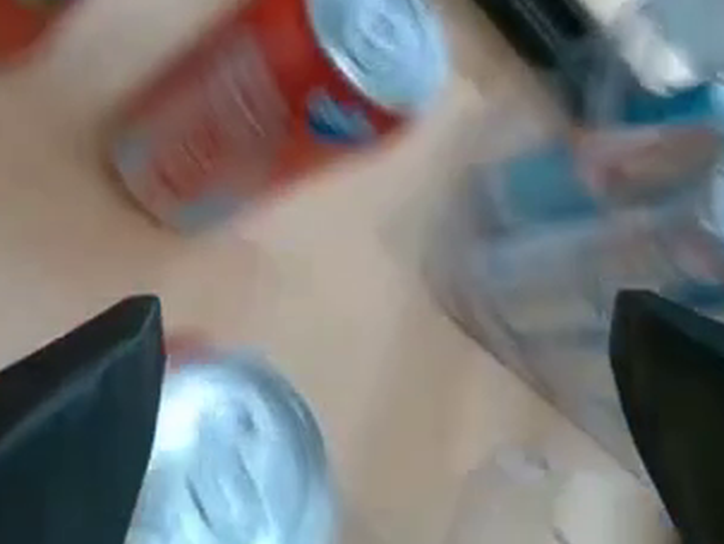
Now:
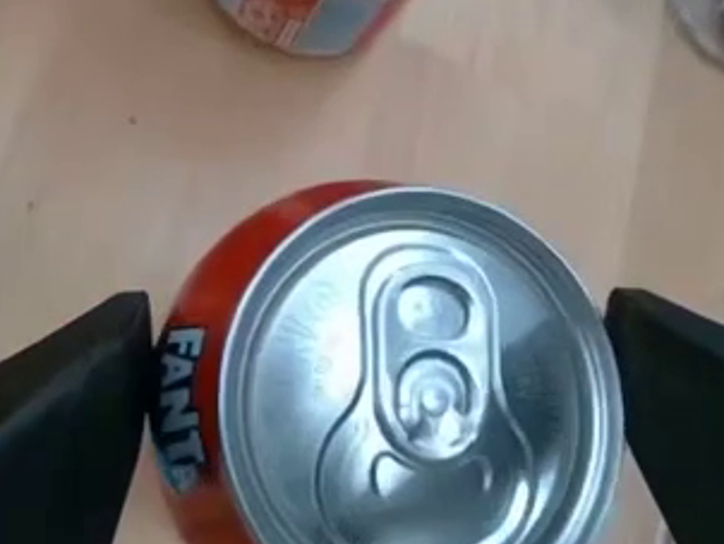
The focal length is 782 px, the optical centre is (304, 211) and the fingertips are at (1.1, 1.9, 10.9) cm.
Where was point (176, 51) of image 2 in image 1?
[67, 189]
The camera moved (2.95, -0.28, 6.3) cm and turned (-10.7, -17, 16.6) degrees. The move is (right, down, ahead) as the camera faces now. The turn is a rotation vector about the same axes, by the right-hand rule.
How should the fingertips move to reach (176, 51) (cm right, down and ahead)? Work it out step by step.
In image 1: (67, 189)
Lens distortion: small
Without the rotation = (67, 189) rotated by (10.7, 17, -16.6) degrees = (284, 80)
Parallax in x = 284 - 176 = 108 px
Pixels from centre = 284 - 304 = -20 px
Depth = (focal length * move right - pixels from centre * move ahead) / parallax = (782 * 2.95 - (-20) * 6.3) / 108 = (2306.9 - (-126)) / 108 = 2432.9 / 108 = 22.5 cm
Right of the camera = (x - centre x) * depth / focal length = (176 - 304) * 22.5 / 782 = -3.7 cm
Down from the camera = (y - centre y) * depth / focal length = (51 - 211) * 22.5 / 782 = -4.6 cm
From the fingertips = (right, down, depth) - fingertips = (-3.7, -4.6, 22.5) - (1.1, 1.9, 10.9) = (-4.8, -6.5, 11.6) cm
Between the fingers? no
